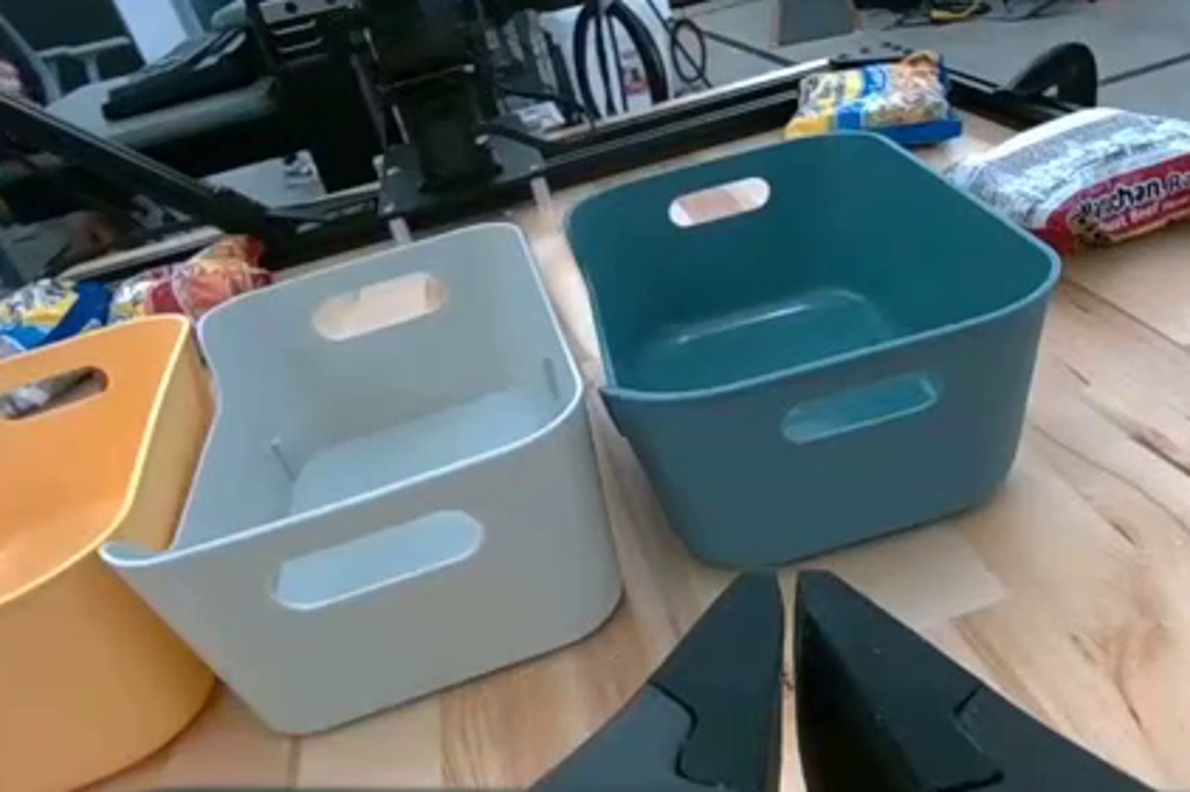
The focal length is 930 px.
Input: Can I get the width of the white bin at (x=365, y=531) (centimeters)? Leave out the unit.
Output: 12.5
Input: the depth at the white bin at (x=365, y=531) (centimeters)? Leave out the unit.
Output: 24.0
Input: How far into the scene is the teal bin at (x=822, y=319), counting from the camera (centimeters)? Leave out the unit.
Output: 45.0
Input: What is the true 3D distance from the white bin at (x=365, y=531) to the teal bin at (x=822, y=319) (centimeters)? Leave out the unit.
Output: 27.0
